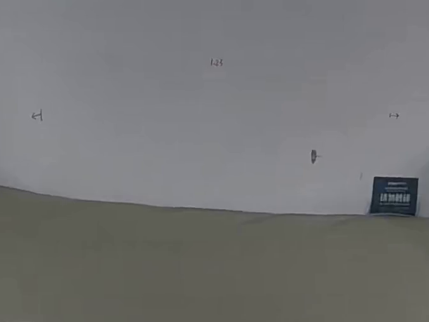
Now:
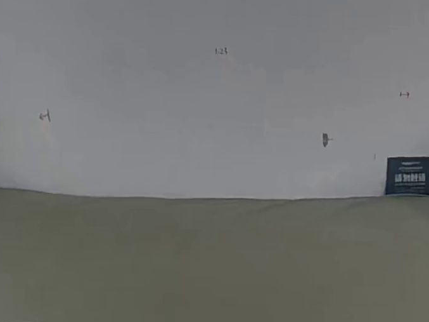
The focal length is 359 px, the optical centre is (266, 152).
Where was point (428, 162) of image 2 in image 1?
[414, 183]
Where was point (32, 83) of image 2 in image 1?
[25, 81]
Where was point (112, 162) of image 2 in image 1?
[101, 166]
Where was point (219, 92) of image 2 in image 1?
[212, 103]
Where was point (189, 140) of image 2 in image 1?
[179, 149]
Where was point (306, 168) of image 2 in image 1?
[293, 183]
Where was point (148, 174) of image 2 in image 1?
[136, 180]
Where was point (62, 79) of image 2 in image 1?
[56, 79]
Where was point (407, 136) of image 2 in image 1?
[394, 157]
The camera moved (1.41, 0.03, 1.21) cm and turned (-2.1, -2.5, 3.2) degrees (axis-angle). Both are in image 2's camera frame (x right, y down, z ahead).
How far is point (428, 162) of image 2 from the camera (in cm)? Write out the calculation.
Match in image 1: (414, 183)
Lens distortion: too large to triangulate
Estimated depth ≈ 119.4 cm
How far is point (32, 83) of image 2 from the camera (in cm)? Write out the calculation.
Match in image 1: (25, 81)
Lens distortion: too large to triangulate
Estimated depth ≈ 110.0 cm
